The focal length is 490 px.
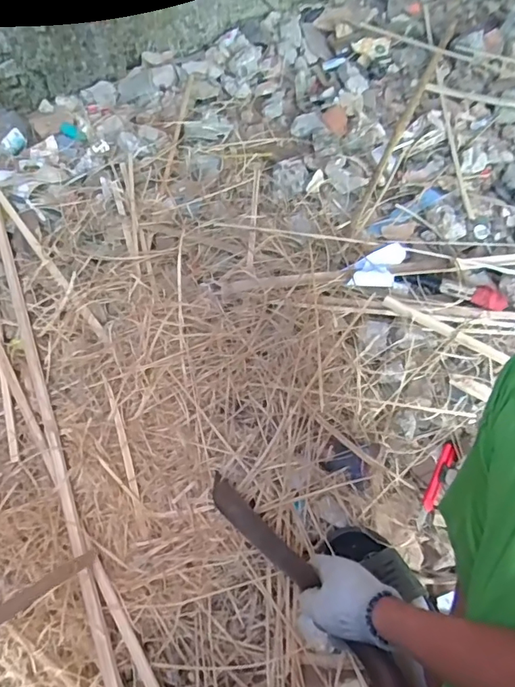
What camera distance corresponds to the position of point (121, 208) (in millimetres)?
1104

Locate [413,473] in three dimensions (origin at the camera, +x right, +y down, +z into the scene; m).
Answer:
(0.267, 0.222, 0.838)

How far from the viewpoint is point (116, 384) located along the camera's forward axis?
87.9cm

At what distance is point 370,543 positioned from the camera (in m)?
0.744

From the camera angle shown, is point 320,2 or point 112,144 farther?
point 320,2

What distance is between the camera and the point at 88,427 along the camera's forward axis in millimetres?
836

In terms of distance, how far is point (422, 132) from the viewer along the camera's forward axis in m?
1.266

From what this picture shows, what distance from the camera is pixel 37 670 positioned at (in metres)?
0.702

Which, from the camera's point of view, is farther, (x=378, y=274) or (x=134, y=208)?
(x=134, y=208)

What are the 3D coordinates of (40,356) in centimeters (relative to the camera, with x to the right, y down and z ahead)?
(-40.9, 2.4, 92.5)

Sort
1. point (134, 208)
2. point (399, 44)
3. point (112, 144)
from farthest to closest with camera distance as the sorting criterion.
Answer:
point (399, 44)
point (112, 144)
point (134, 208)

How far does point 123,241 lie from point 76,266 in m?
0.112

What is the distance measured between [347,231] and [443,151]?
14.73 inches

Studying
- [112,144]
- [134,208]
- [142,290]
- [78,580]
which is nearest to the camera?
[78,580]

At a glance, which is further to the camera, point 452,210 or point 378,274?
point 452,210

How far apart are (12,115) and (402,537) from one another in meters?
1.304

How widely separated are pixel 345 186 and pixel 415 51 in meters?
0.633

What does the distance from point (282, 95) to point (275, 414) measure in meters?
0.985

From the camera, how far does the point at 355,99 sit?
134.1cm

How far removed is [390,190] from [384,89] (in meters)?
0.395

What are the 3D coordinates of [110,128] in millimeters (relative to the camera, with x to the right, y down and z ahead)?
(-377, -550, 1258)

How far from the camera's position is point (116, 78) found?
1.341 m

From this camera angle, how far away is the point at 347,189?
1129 mm
